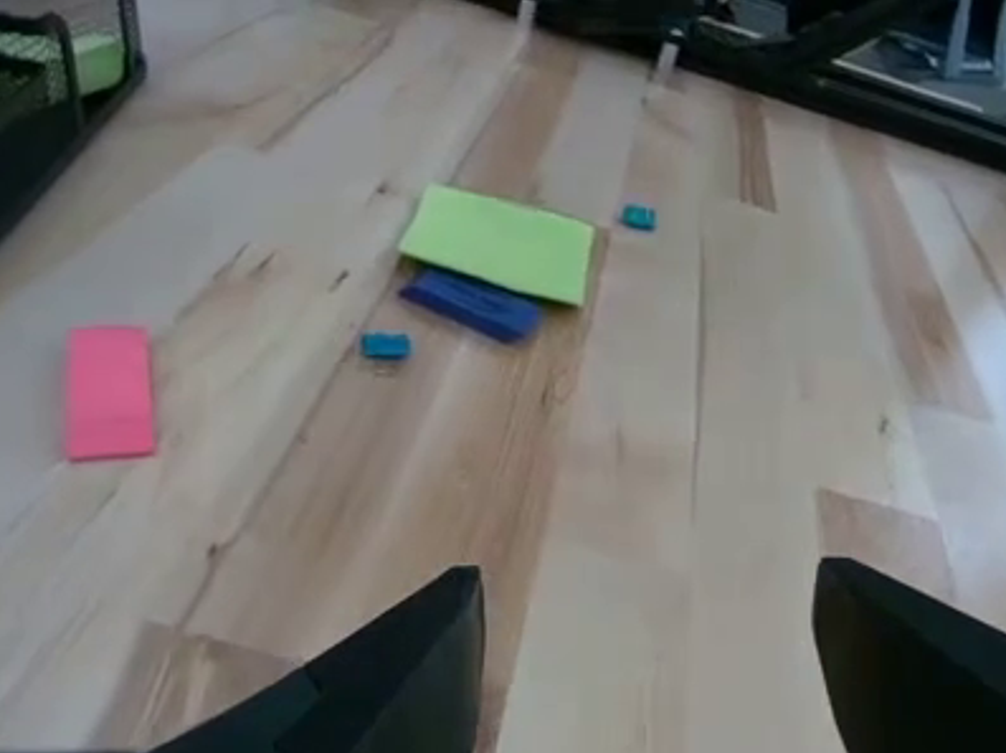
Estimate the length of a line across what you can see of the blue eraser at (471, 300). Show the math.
Real span ≈ 4.7 cm
Opposite edges: (419, 277), (535, 329)
Apparent span = √((535 - 419)² + (329 - 277)²) = 127 px
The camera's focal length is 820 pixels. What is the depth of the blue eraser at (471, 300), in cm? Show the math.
Depth = focal length × real span / apparent span = 820 × 4.7 / 127 = 30.3 cm
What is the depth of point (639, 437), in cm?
27.9
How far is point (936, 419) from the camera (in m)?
0.338
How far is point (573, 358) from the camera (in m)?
0.301
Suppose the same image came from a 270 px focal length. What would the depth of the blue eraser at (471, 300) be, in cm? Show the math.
Depth = focal length × real span / apparent span = 270 × 4.7 / 127 = 10.0 cm
